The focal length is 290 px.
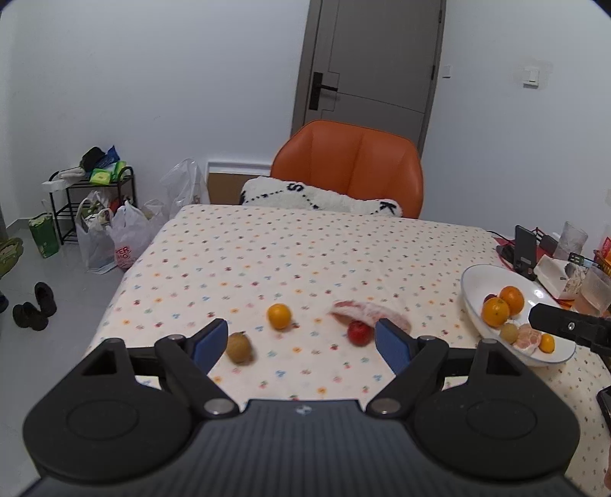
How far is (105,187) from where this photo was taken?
1398 mm

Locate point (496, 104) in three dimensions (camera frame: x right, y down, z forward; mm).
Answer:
(941, -741, 1007)

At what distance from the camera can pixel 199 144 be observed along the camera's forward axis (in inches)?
61.39

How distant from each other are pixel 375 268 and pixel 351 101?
148.5 centimetres

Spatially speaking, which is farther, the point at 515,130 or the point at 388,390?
the point at 515,130

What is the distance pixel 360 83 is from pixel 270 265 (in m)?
1.569

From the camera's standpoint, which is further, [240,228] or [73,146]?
[73,146]

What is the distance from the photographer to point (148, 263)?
1.117 ft

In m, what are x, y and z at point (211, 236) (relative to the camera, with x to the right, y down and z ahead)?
(-0.142, -0.030, 0.424)

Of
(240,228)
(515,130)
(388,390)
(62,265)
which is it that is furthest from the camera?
(62,265)

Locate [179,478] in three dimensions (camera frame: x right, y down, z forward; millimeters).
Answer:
(-22, 39, 35)

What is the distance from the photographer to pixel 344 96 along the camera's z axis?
1.509m

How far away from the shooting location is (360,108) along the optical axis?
155.7 cm

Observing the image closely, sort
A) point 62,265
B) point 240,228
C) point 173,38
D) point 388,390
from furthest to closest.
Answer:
point 62,265, point 173,38, point 240,228, point 388,390

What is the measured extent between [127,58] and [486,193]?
2.166 meters

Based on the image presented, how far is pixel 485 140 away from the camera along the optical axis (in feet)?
3.702

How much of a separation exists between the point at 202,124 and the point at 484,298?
1.672m

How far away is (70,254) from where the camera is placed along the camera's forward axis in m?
1.470

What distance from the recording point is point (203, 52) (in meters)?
1.265

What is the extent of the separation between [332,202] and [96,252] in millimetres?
1364

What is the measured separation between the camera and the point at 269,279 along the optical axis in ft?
1.153

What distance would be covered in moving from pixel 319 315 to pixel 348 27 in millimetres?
1734

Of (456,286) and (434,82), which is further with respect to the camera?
(434,82)
